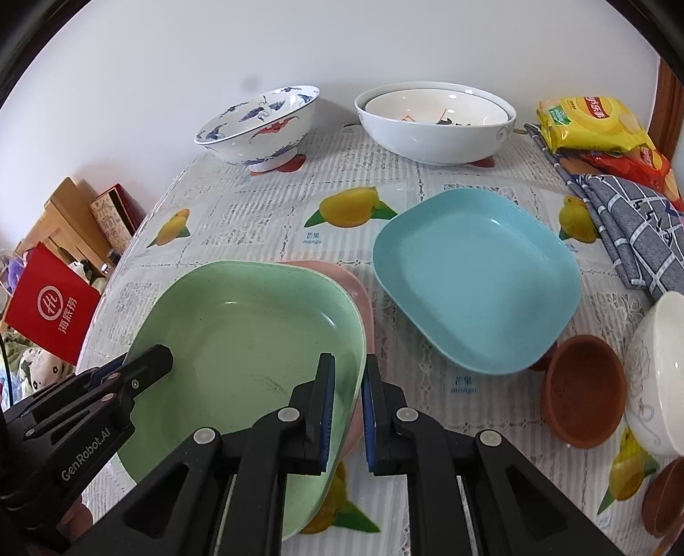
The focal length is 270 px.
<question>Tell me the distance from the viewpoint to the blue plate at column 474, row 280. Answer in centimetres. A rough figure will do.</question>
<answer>18 cm</answer>
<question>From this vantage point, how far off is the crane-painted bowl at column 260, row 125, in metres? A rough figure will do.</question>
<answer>0.25 m</answer>
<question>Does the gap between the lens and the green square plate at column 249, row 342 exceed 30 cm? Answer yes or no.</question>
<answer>no</answer>
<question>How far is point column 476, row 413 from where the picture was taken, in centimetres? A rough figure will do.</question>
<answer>14 cm</answer>
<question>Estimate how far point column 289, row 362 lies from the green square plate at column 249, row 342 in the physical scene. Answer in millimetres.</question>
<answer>31 mm</answer>
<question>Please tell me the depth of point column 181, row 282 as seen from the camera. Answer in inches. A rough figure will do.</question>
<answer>6 in</answer>
